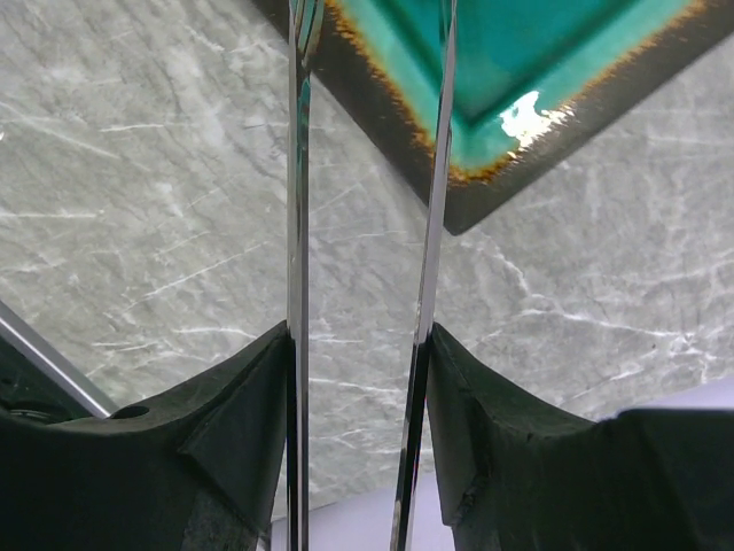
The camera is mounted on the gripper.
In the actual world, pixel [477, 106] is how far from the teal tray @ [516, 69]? 0.026 m
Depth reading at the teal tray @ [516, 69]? 0.230 m
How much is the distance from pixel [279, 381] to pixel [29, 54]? 0.203 m
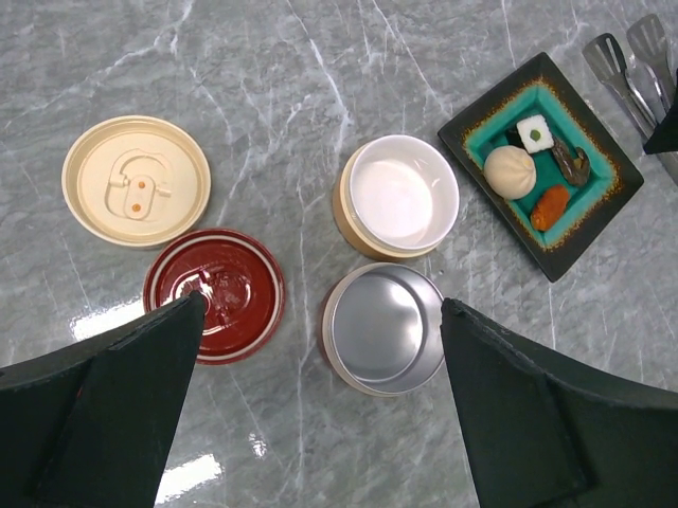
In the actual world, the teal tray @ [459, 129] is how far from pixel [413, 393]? 0.281 m
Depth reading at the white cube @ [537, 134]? 0.463 m
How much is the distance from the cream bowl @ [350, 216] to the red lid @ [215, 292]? 0.137 m
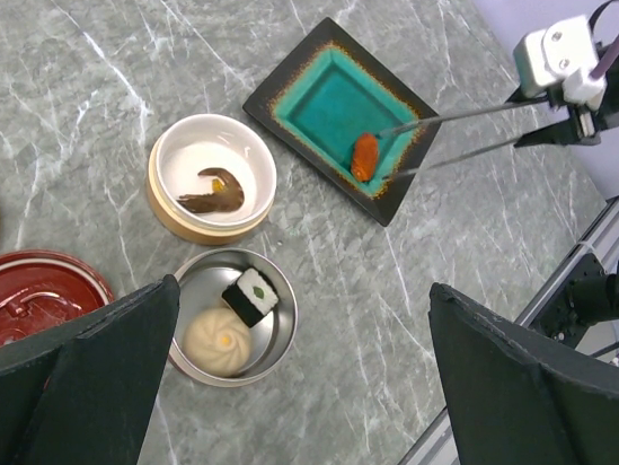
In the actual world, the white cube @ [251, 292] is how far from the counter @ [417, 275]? 0.230 m
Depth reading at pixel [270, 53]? 0.535 m
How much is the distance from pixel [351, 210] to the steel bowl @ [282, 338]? 0.187 m
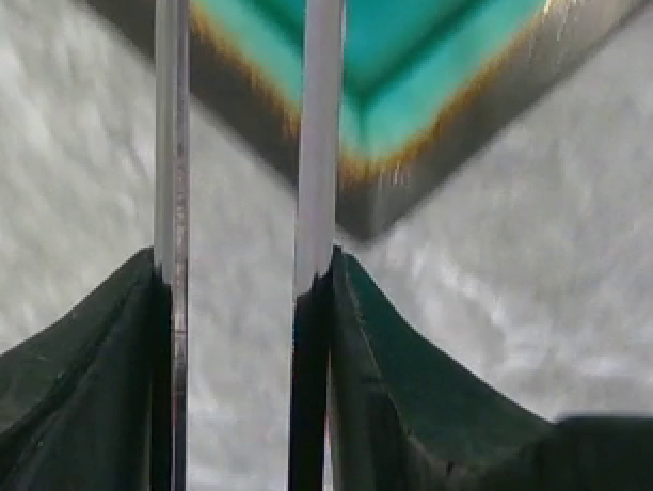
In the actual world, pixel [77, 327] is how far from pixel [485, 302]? 0.324 m
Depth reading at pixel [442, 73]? 0.334 m
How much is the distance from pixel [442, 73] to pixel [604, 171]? 0.098 m
